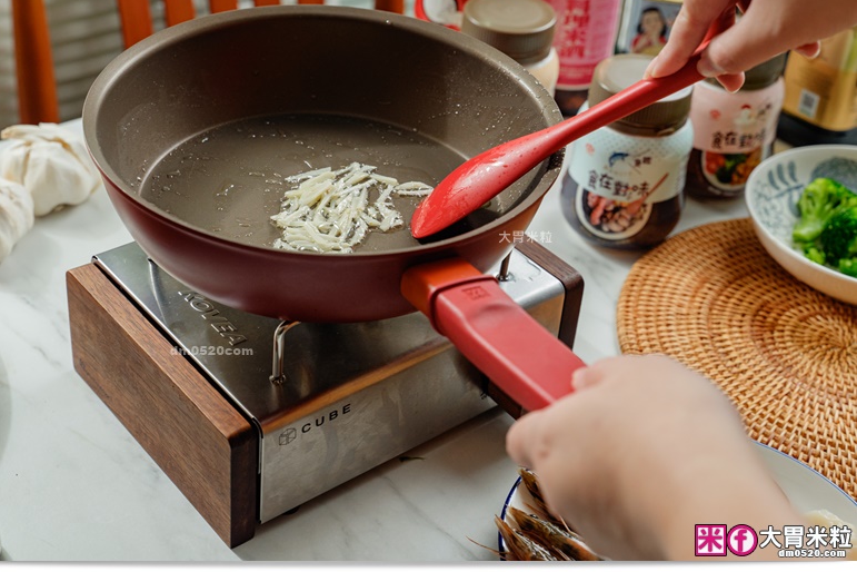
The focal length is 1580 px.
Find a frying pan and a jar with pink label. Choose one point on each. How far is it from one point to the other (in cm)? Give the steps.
Frying pan: pixel (314, 112), depth ≈ 101.5 cm
Jar with pink label: pixel (733, 130), depth ≈ 107.1 cm
Gap in the image plane ≈ 28.3 cm
Depth gap = 107.1 - 101.5 = 5.6 cm
Distance = √(gap in the image plane² + depth gap²) = √(28.3² + 5.6²) = 28.8 cm
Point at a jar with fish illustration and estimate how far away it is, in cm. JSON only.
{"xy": [629, 166], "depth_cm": 101.5}
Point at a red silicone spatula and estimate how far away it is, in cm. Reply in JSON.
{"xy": [536, 151], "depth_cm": 86.0}
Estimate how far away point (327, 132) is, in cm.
100.2
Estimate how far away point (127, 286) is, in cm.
91.7
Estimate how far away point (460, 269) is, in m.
0.789
